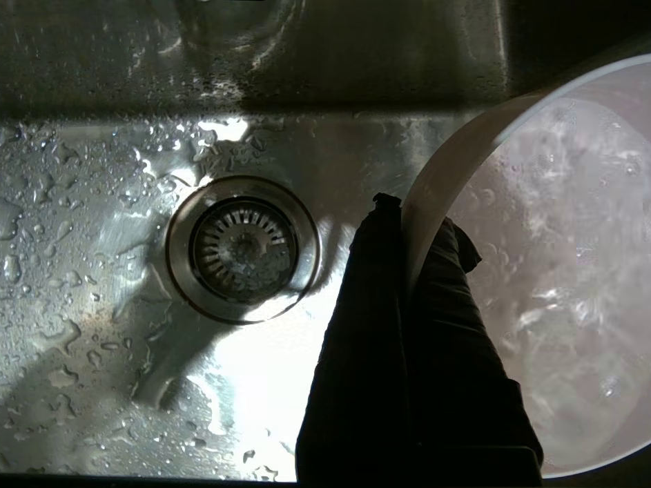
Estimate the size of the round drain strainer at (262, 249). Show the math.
Physical span ≈ 11.3 cm
Edge pixels: (166, 249), (318, 249)
Span in the image = 318 - 166 = 152 px
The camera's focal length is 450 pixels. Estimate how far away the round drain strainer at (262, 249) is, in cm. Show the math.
Distance from the camera = focal length * physical span / span in the image = 450 * 11.3 / 152 = 33.5 cm
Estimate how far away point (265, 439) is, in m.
0.37
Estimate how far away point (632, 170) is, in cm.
15.7
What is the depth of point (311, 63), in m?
0.32
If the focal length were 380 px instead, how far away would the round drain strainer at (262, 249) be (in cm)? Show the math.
Distance from the camera = focal length * physical span / span in the image = 380 * 11.3 / 152 = 28.2 cm
